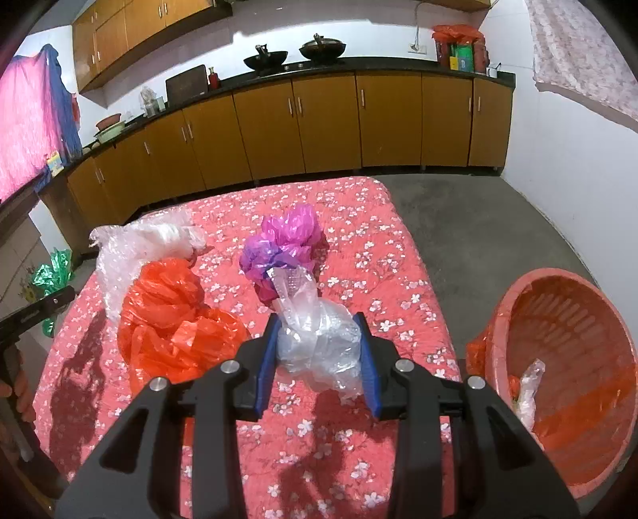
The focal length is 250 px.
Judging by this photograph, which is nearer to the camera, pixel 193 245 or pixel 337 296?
pixel 337 296

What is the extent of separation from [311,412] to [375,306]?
0.107 meters

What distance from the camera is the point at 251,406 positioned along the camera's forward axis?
0.062m

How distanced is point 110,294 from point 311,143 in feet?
4.812

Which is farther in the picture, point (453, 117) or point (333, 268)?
point (453, 117)

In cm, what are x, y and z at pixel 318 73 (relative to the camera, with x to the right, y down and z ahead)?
(0.8, -107.9, 111.2)

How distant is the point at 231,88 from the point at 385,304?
61.09 inches

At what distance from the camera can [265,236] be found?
0.235 meters

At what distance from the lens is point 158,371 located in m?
0.120

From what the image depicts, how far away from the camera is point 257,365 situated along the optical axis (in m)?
0.078

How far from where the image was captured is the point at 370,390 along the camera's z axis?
0.073 meters

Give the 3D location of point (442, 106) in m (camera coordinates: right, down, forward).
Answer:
(0.791, -0.972, 1.172)

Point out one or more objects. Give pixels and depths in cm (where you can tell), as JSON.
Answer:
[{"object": "basket", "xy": [566, 359]}, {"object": "pink-and-purple bag", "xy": [285, 241]}, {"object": "orange bag", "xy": [171, 315], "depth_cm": 16.9}]

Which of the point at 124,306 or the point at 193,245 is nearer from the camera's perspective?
the point at 124,306

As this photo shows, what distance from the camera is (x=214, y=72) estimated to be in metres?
1.402

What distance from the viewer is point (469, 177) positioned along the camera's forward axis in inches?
57.75

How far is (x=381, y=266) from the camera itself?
0.247 meters

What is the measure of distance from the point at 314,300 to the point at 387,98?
1.528 m
